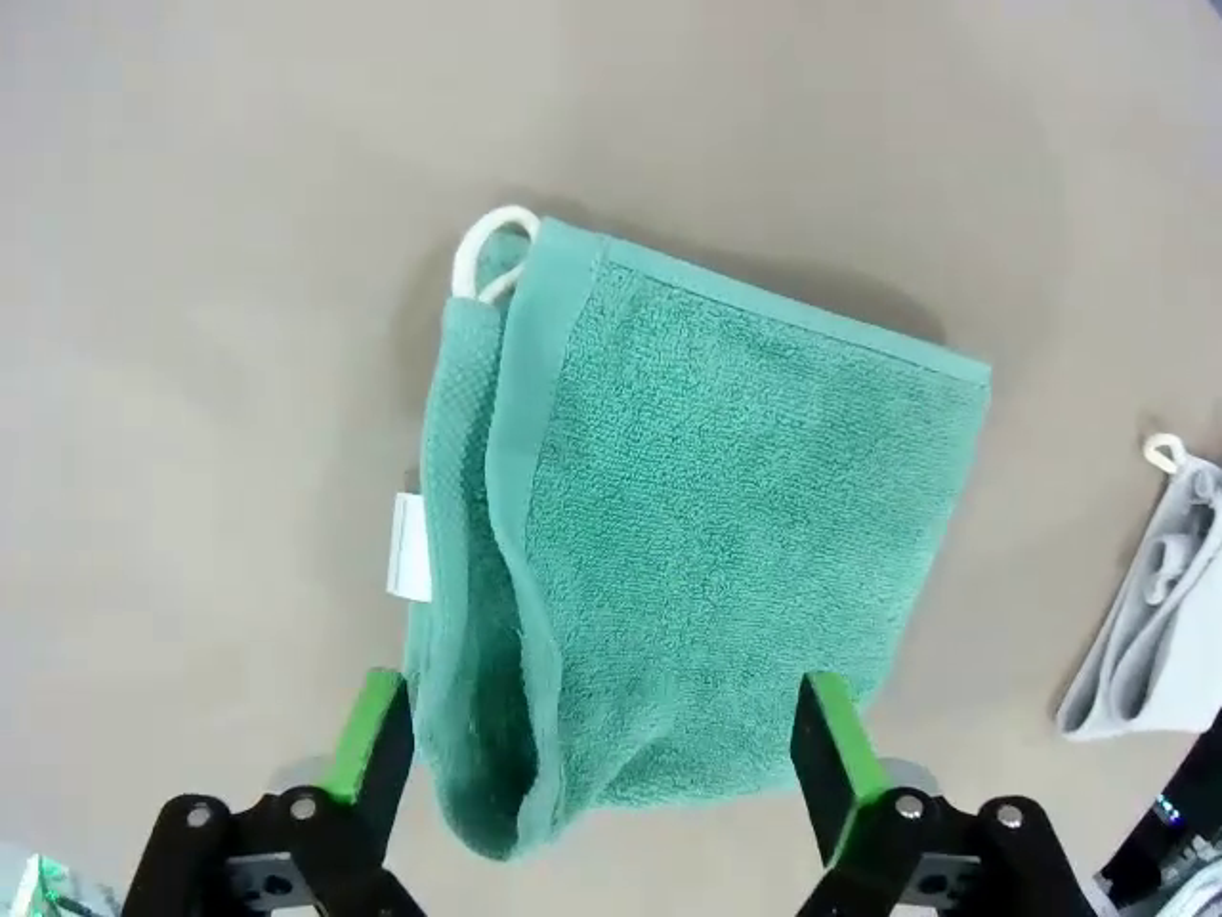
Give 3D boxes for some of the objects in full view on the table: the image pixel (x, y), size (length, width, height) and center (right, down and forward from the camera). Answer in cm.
teal towel: [661, 495], [17.3, 16.8, 6.8], [2.5, 3.8, 19.8] cm

